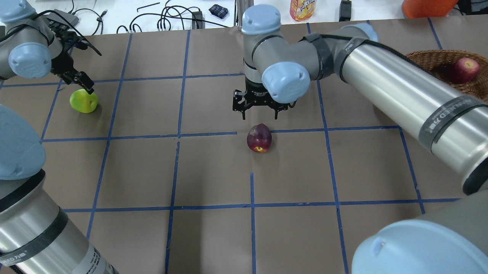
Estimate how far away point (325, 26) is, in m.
1.052
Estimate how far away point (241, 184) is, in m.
0.814
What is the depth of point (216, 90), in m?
0.957
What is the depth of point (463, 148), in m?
0.286
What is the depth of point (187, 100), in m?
0.948
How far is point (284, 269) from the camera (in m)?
0.711
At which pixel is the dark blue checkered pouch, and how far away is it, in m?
(219, 11), 1.212 m
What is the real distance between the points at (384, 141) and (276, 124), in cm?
34.5
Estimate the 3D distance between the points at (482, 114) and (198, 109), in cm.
77.8
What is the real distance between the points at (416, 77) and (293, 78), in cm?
17.4
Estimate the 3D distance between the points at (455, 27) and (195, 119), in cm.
104.8
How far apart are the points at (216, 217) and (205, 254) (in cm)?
10.0
